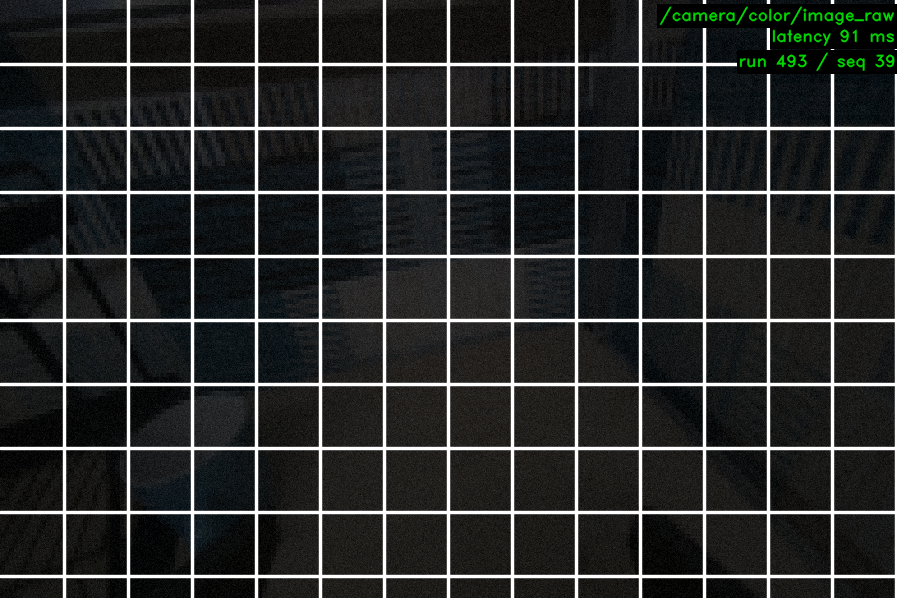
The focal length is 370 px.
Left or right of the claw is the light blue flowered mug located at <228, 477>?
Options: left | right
left
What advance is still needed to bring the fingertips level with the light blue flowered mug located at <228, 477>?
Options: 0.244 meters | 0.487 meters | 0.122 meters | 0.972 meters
0.122 meters
